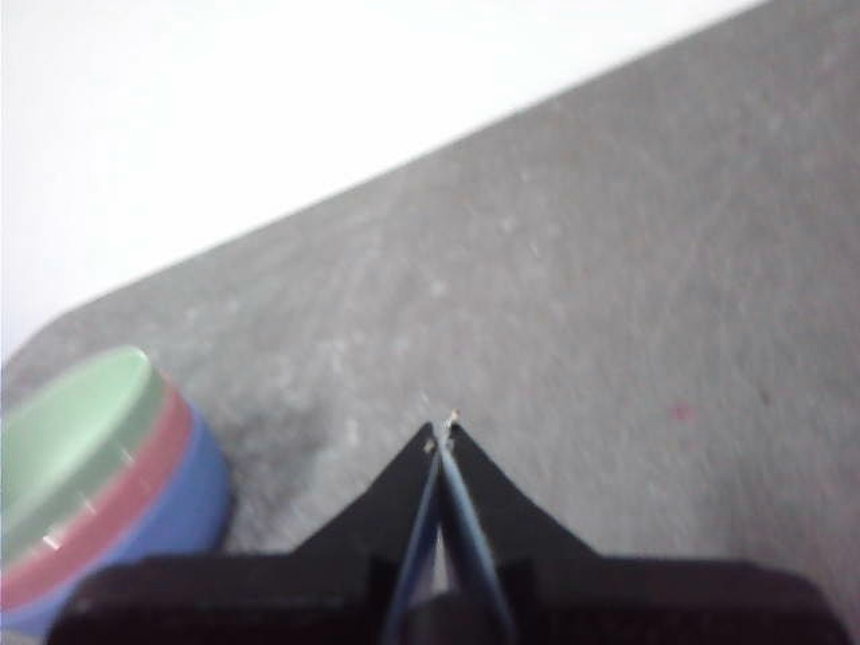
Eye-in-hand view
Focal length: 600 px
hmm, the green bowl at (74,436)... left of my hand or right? left
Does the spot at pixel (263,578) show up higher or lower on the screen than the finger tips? lower
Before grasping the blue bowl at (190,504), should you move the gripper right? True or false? false
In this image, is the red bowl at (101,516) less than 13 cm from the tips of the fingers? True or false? false
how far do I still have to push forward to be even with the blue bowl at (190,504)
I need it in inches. 6.0 in
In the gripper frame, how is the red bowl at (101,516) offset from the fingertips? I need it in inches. left: 6.3 in, down: 4.6 in, forward: 4.7 in
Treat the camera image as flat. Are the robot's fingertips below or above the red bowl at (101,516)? above
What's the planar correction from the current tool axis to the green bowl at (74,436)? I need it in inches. left: 9.4 in, down: 5.6 in
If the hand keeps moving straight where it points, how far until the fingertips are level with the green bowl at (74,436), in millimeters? 231 mm
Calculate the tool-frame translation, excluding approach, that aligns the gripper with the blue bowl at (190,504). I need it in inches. left: 5.2 in, down: 5.4 in
